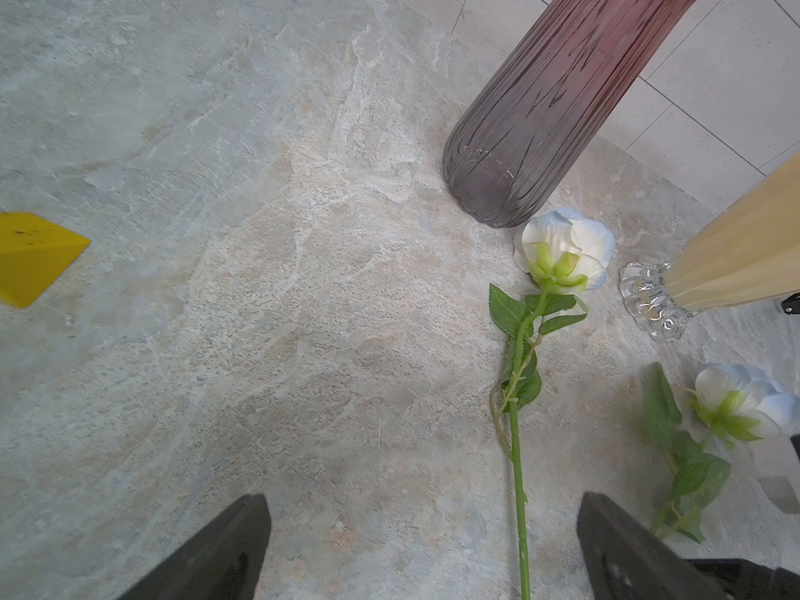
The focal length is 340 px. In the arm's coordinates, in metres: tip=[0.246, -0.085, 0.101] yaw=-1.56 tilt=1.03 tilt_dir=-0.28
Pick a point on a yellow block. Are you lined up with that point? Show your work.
Yellow block: pixel (36, 255)
Going straight down, the gripper lands at: (344, 505)
Offset right in the image: about -0.147 m
Offset up in the image: about 0.089 m
Image right, in the arm's axes = (cos(yaw), sin(yaw)) = (cos(-1.56), sin(-1.56)) = (0.011, -1.000)
Image up, in the arm's axes = (-sin(yaw), cos(yaw)) = (1.000, 0.011)
Move = offset right * image right + offset up * image up = -0.147 * (0.011, -1.000) + 0.089 * (1.000, 0.011) = (0.087, 0.148) m
Goal = tip + move = (0.246, -0.085) + (0.087, 0.148) = (0.333, 0.063) m
Length of the move = sqrt(0.087^2 + 0.148^2) = 0.172 m
Lined up (within 0.02 m)? 0.172 >= 0.02, so no
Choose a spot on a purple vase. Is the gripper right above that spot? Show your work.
Purple vase: pixel (526, 128)
Going straight down, the gripper lands at: (344, 505)
Offset right in the image: about 0.089 m
Offset up in the image: about 0.229 m
Image right, in the arm's axes = (cos(yaw), sin(yaw)) = (cos(-1.56), sin(-1.56)) = (0.011, -1.000)
Image up, in the arm's axes = (-sin(yaw), cos(yaw)) = (1.000, 0.011)
Move = offset right * image right + offset up * image up = 0.089 * (0.011, -1.000) + 0.229 * (1.000, 0.011) = (0.230, -0.086) m
Goal = tip + move = (0.246, -0.085) + (0.230, -0.086) = (0.476, -0.171) m
Length of the move = sqrt(0.230^2 + (-0.086)^2) = 0.246 m
Lined up (within 0.02 m)? 0.246 >= 0.02, so no
